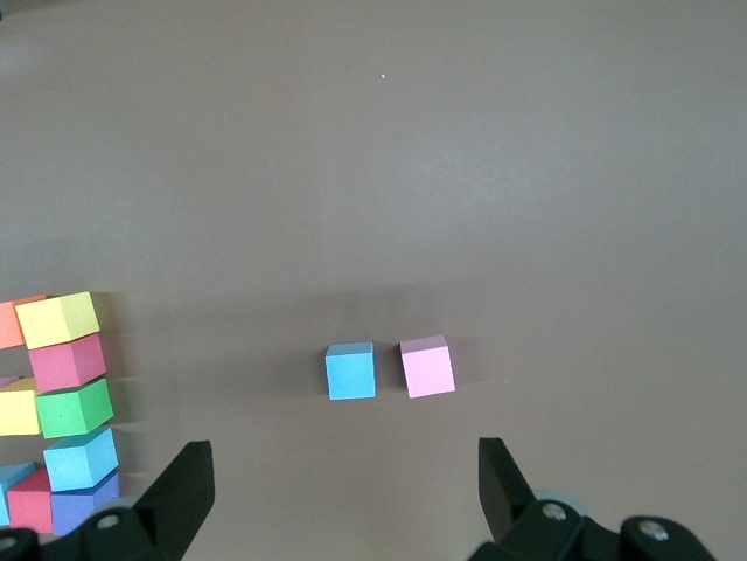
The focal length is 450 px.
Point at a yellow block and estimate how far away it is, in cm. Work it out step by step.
Position in the image: (58, 320)
Opposite edges: (53, 299), (62, 342)
Span in pixels = √((62 − 53)² + (342 − 299)²) = 44 px
Physical span ≈ 5.8 cm
Depth = focal length × physical span / span in pixels = 450 × 5.8 / 44 = 59.3 cm
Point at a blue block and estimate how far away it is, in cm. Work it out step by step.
Position in the image: (351, 379)
Opposite edges: (348, 344), (352, 398)
Span in pixels = √((352 − 348)² + (398 − 344)²) = 54 px
Physical span ≈ 7.1 cm
Depth = focal length × physical span / span in pixels = 450 × 7.1 / 54 = 59.2 cm
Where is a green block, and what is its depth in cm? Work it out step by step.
Position in the image: (68, 411)
Opposite edges: (70, 390), (81, 434)
Span in pixels = √((81 − 70)² + (434 − 390)²) = 45 px
Physical span ≈ 6.2 cm
Depth = focal length × physical span / span in pixels = 450 × 6.2 / 45 = 62.0 cm
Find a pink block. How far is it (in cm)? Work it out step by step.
Position in the image: (68, 365)
Opposite edges: (63, 344), (74, 387)
Span in pixels = √((74 − 63)² + (387 − 344)²) = 44 px
Physical span ≈ 5.9 cm
Depth = focal length × physical span / span in pixels = 450 × 5.9 / 44 = 60.3 cm
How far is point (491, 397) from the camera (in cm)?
64.4
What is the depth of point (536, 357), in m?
0.63
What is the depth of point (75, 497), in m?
0.61
